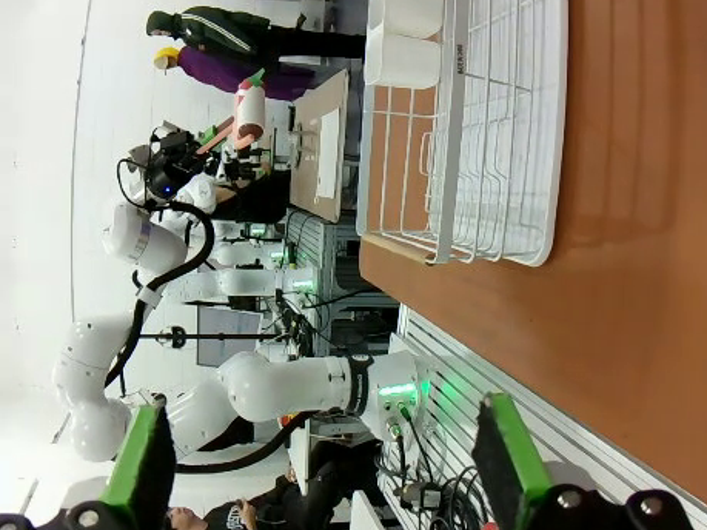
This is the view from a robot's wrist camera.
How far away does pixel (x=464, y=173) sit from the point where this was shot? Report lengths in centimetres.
It's roughly 84.4 centimetres from the lens.

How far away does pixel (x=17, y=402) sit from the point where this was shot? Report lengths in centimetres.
It's roughly 338.8 centimetres from the lens.

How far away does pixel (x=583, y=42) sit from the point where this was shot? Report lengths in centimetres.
It's roughly 55.5 centimetres from the lens.

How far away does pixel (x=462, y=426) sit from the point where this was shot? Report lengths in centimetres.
It's roughly 96.3 centimetres from the lens.

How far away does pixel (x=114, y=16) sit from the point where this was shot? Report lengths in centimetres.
It's roughly 327.2 centimetres from the lens.

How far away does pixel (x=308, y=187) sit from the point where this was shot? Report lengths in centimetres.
It's roughly 261.1 centimetres from the lens.

